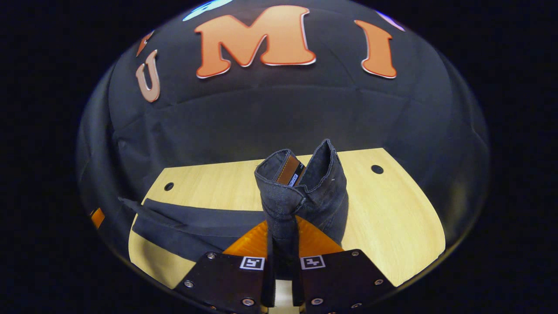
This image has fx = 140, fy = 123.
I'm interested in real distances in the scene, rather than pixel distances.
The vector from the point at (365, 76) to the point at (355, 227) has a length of 21.1 inches.
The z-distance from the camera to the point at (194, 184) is 18.9 inches.
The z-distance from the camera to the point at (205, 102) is 15.9 inches.
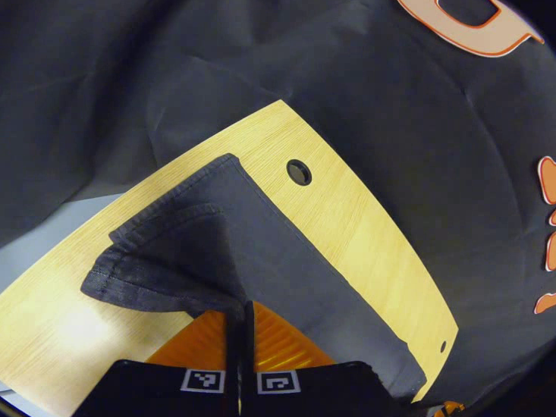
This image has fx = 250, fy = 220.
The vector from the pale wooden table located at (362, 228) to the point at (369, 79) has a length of 14.3 inches.
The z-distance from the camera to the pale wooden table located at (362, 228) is 19.1 inches.
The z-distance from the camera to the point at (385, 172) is 22.0 inches.
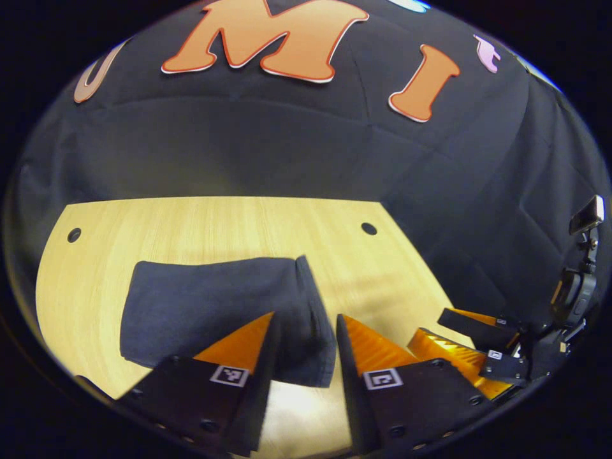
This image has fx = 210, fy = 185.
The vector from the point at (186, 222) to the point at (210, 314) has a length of 7.9 inches.
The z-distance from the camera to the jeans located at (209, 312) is 9.0 inches.
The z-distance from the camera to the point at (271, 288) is 11.3 inches.
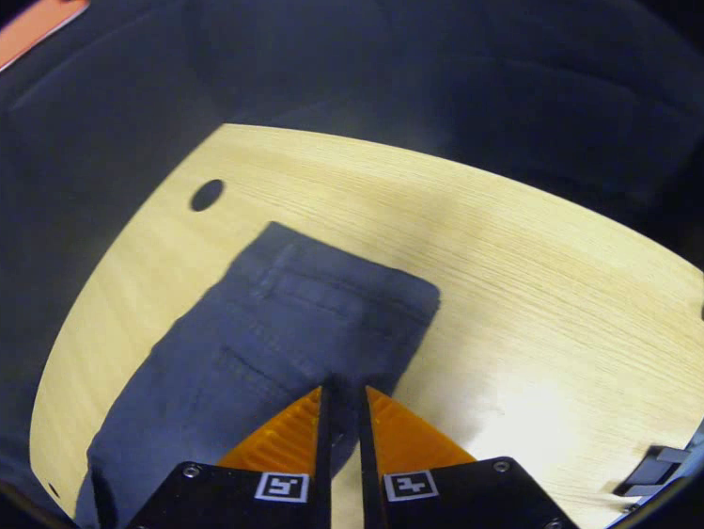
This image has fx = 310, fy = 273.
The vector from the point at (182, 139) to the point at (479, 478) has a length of 23.3 inches.
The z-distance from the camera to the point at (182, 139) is 16.9 inches.
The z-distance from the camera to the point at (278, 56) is 15.9 inches.
